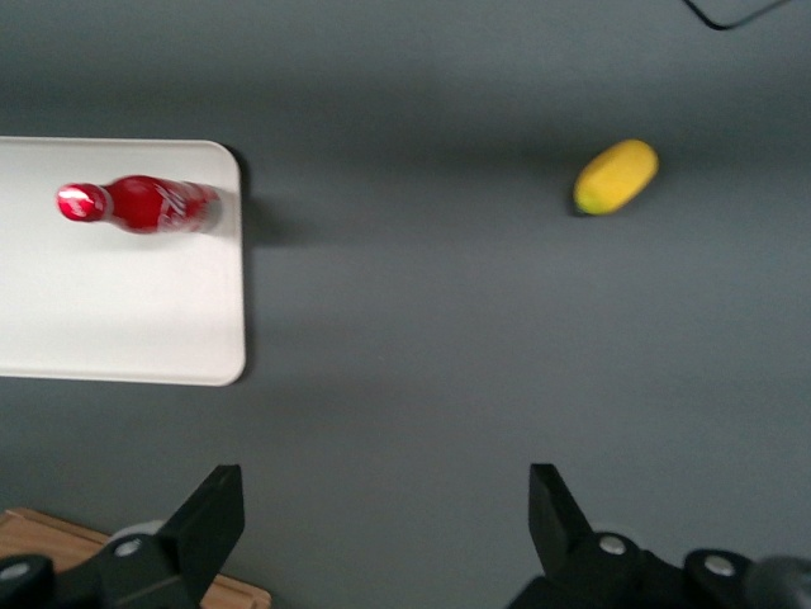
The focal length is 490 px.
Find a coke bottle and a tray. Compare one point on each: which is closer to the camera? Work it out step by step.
Coke bottle: at (142, 203), depth ≈ 40.0 cm
Tray: at (103, 303), depth ≈ 55.0 cm
Comparison: 40.0 < 55.0
Answer: coke bottle
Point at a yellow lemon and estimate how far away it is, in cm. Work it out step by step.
Location: (621, 170)
Opposite edges: (597, 157), (631, 198)
Apparent size = √((631 - 597)² + (198 - 157)²) = 53 px
Physical size ≈ 5.3 cm
Distance from the camera = focal length × physical size / apparent size = 490 × 5.3 / 53 = 49.0 cm
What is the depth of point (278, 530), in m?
0.59
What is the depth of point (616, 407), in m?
0.55
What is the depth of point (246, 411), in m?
0.56
